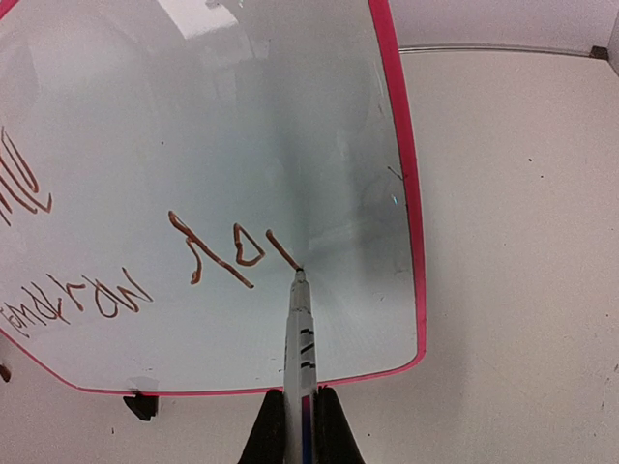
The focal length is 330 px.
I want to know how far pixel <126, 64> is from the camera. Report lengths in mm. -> Depth: 89mm.
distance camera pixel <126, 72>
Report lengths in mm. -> Around 91mm.
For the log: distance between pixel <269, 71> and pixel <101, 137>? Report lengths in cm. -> Best guess: 6.8cm.
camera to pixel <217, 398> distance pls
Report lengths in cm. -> The depth is 25.8cm.
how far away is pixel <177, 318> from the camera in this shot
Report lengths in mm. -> Maybe 173mm.
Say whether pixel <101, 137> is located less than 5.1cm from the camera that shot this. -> nope
